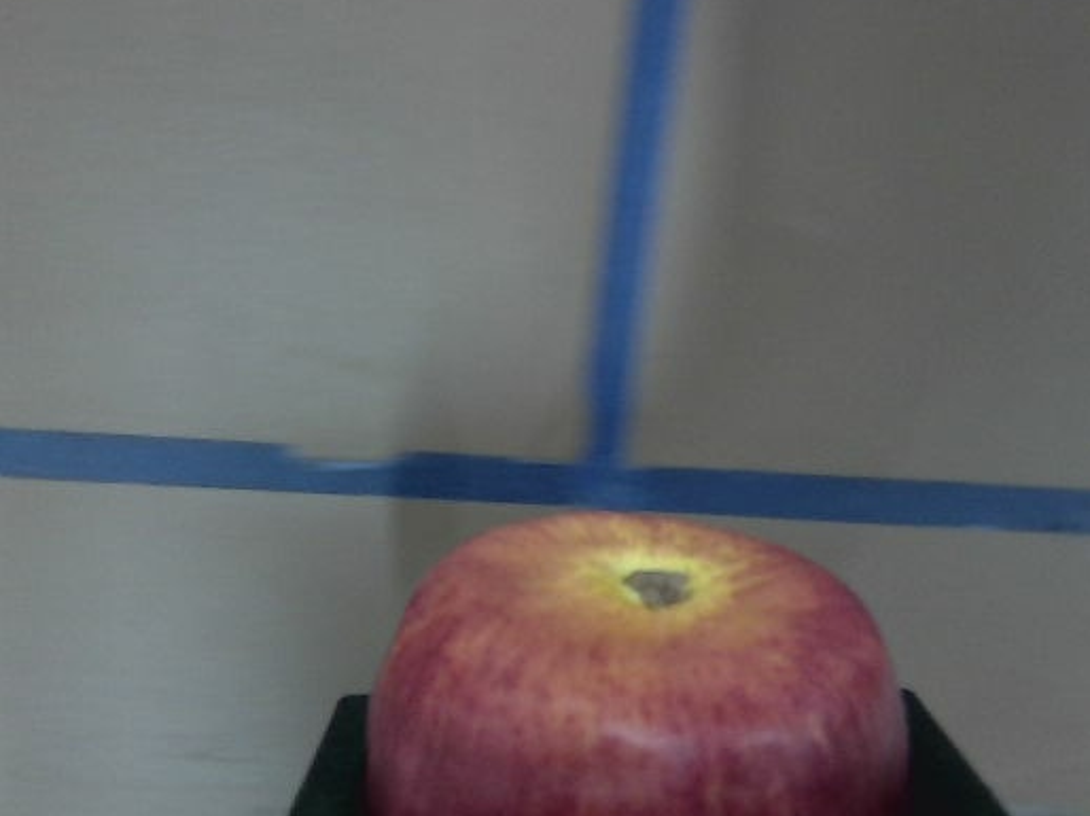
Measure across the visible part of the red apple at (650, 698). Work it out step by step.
Actual size ≈ 7.4 cm
Endpoints: (372, 698), (900, 698)
Size in the image = 900 − 372 = 528 px
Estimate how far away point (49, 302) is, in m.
0.191
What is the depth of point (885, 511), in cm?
20.9
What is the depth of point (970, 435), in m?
0.206
